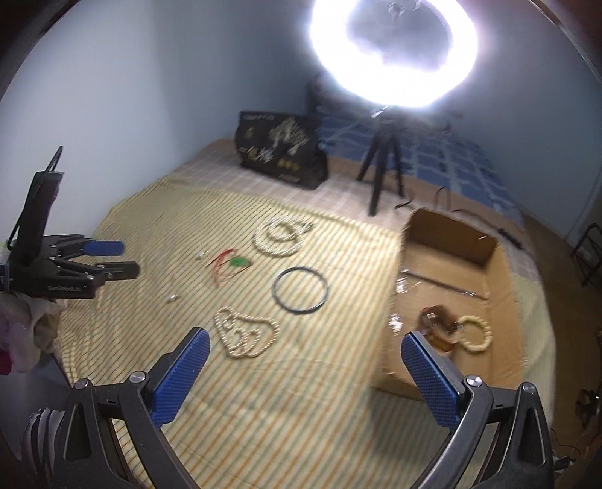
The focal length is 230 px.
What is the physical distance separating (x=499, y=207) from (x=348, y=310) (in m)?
0.627

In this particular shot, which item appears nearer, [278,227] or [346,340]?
[346,340]

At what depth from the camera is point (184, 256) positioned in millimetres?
334

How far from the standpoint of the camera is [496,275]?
0.261 meters

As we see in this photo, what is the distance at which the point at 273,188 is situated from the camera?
465 mm

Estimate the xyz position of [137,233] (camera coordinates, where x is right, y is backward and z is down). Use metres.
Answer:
(-0.327, -0.370, -0.056)

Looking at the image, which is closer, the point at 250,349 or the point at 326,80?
the point at 250,349

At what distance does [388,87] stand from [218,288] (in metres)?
0.411

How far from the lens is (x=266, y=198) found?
42.8 cm

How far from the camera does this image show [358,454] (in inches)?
6.36

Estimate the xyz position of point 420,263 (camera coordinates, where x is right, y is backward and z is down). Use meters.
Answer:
(0.176, -0.317, 0.001)

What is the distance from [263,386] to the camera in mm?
213

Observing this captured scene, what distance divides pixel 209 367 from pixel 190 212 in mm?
307

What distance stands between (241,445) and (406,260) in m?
0.320

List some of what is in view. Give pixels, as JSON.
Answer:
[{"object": "bead bracelet", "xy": [476, 333]}]

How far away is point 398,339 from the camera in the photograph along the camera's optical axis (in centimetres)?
24.0

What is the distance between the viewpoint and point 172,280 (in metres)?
0.302

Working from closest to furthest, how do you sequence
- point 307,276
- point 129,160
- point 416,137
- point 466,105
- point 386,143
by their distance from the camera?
point 307,276 < point 386,143 < point 129,160 < point 416,137 < point 466,105
